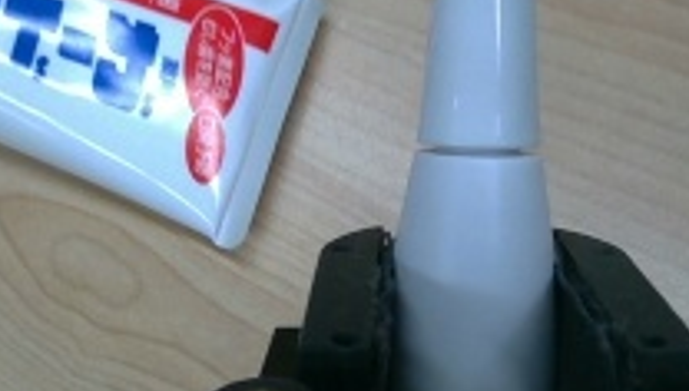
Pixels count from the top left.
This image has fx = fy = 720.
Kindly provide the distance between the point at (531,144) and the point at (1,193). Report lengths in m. It's about 0.140m.
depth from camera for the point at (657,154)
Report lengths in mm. 152mm.
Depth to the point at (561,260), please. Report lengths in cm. 9.5cm, roughly.
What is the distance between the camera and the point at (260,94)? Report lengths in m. Maybe 0.160m.
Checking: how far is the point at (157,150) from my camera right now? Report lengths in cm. It's 15.7cm away.
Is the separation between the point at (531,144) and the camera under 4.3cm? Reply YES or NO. NO.
